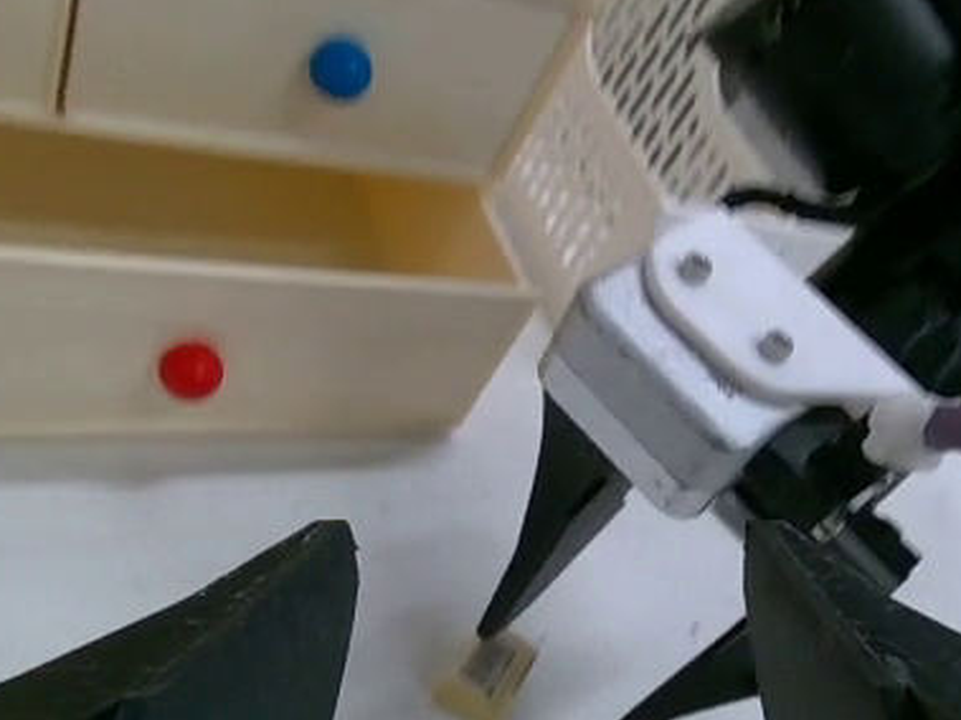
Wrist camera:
If this photo were flipped left to right, would the red knob appear to the left or right of the block at (485,680)?
Answer:
right
Moving the red knob the least distance sideways to touch a side border, which border, left or right, would it touch?
Answer:
left
In a coordinate system for this image where y increases upward, would the block at (485,680) get a lower y value than the red knob?
Answer:
yes
With pixel rows counted downward from the top edge, which has the smaller row number, the red knob or the block at (485,680)?
Answer:
the red knob
